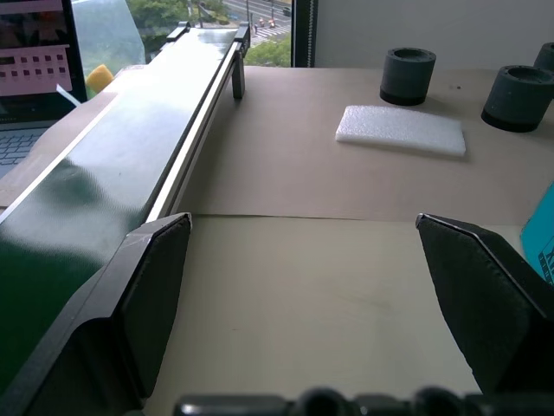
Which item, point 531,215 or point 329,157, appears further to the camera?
point 329,157

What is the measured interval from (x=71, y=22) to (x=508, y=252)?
1.950ft

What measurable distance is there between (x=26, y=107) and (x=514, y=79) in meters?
0.652

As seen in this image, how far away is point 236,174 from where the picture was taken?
0.321 m

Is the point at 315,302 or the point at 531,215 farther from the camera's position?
the point at 531,215

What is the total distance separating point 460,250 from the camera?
82mm

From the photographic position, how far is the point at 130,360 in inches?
2.46

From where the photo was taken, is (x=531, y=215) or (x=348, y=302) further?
(x=531, y=215)

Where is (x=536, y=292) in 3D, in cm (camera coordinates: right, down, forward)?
(4.8, 1.6, 6.2)

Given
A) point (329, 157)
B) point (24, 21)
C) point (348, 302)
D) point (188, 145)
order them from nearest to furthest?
point (348, 302), point (188, 145), point (329, 157), point (24, 21)

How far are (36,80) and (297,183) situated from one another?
44.4 cm

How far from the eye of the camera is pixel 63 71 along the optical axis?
1.610 ft

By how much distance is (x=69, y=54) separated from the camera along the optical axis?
48.6 cm

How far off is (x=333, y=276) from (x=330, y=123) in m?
0.231

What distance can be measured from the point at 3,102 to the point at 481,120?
66.5cm

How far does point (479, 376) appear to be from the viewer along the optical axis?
0.072 m

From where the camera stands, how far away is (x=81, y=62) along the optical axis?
50.2 cm

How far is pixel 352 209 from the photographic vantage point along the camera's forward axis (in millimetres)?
280

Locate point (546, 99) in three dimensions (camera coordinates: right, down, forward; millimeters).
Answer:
(286, -117, 355)

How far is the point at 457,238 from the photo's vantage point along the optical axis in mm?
84

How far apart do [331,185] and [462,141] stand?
160mm

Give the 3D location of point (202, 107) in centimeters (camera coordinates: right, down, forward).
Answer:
(-6.6, -9.1, 30.4)

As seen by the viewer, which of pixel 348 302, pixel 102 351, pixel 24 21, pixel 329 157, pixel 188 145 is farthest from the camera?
pixel 24 21
